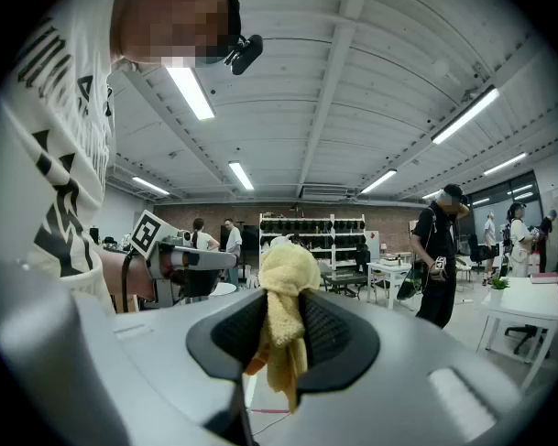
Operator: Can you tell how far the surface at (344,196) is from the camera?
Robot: About 4.00 meters
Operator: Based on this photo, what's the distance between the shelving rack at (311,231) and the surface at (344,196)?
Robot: About 1.54 meters
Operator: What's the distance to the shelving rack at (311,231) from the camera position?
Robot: About 3.88 meters
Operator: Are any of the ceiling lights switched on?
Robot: Yes, several of the ceiling lights are on.
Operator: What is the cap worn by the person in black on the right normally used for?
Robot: A cap is normally worn to cover the head and shade the eyes from light.
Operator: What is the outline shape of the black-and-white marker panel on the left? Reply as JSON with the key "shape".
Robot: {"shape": "square"}
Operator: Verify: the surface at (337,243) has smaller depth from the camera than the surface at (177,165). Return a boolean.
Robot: False
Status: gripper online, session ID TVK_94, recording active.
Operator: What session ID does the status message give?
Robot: The session ID is TVK_94.
